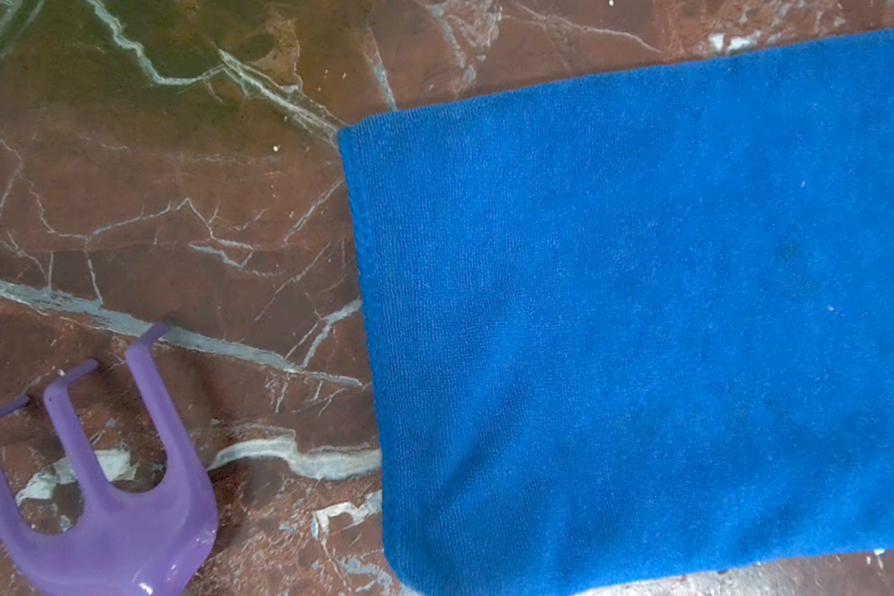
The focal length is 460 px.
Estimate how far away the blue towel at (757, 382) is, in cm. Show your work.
Physical size ~ 17.3 cm
Edge pixels: (708, 61), (784, 556)
Size in pixels = sqrt((784 - 708)**2 + (556 - 61)**2) = 501 px
Distance from the camera = focal length * physical size / size in pixels = 460 * 17.3 / 501 = 15.9 cm
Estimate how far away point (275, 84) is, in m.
0.181
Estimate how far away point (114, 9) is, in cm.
18.3
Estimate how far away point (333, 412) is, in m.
0.179
